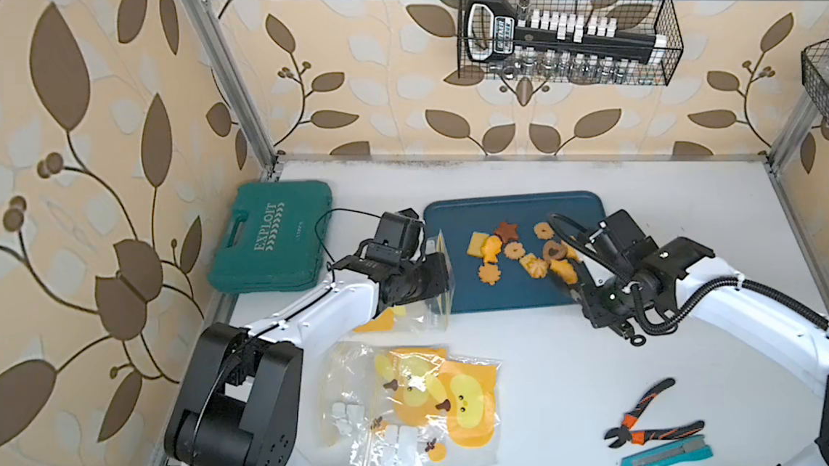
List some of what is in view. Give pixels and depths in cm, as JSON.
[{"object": "clear resealable duck bag", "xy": [427, 316], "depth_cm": 91.2}, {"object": "orange black pliers", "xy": [627, 432], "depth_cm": 83.6}, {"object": "green plastic tool case", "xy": [276, 232], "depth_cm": 103.6}, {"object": "stack of duck bags", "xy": [406, 409], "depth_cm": 85.4}]
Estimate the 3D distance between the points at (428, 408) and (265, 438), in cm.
43.1
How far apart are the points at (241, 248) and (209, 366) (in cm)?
60.5
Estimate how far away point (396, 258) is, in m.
0.728
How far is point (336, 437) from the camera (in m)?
0.820
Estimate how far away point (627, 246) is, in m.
0.681
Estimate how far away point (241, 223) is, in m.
1.092
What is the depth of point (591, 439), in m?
0.840
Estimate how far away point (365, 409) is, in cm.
83.8
